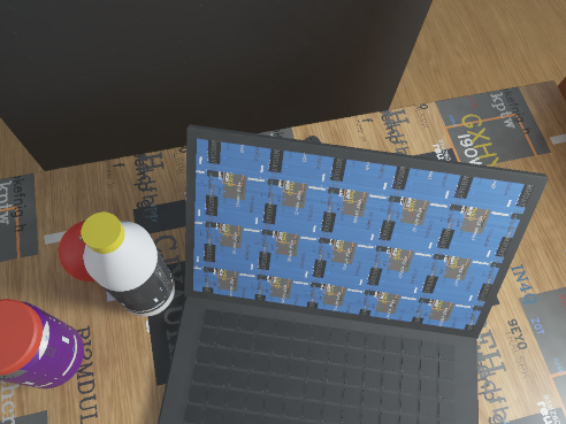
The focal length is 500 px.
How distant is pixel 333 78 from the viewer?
114.4cm

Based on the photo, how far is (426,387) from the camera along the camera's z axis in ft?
1.66

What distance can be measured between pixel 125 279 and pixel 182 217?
0.17 metres

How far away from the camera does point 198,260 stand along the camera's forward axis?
508 mm

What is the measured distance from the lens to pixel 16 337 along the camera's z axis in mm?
406

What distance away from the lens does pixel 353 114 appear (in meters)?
1.30

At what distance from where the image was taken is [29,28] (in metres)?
0.83

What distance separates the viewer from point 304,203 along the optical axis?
464 millimetres

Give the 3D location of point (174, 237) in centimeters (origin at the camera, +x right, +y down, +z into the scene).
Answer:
(-12.4, 2.9, 57.4)

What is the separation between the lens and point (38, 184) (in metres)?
0.59

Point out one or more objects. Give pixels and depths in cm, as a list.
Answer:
- jar [21,345]: 40.4 cm
- laptop [333,317]: 53.2 cm
- bottle [127,264]: 41.4 cm

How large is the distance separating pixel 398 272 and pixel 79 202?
36.7 cm

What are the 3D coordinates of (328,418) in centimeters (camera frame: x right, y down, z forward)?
(4.4, 20.2, 49.1)

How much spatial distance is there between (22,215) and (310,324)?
34.9 cm

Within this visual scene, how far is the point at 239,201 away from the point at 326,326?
6.54 inches
